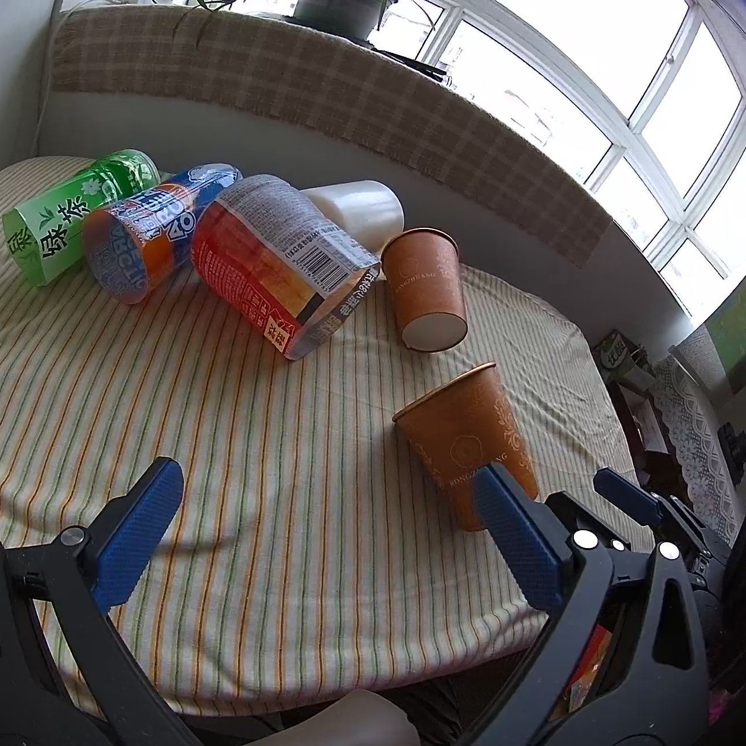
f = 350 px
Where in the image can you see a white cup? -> (357, 212)
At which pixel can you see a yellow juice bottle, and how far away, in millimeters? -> I don't see any yellow juice bottle in this image.
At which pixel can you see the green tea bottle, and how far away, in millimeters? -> (76, 212), 162 millimeters
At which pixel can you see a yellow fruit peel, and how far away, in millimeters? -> I can't tell, because I don't see any yellow fruit peel.
